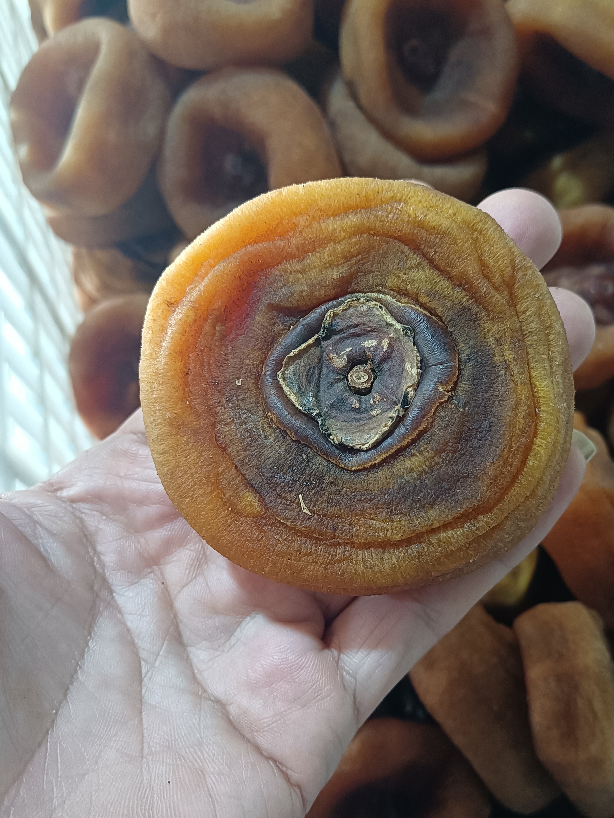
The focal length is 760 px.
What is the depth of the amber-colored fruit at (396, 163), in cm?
32.2
